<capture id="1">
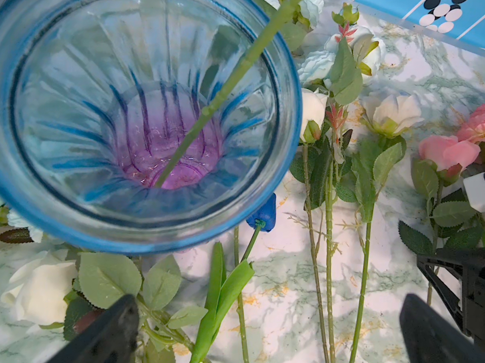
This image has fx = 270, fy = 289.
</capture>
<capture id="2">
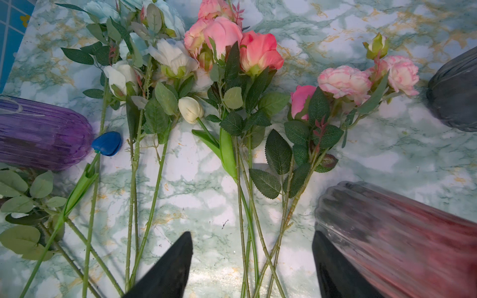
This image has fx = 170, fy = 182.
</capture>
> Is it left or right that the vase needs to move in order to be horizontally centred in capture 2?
Right.
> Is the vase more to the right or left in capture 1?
Left.
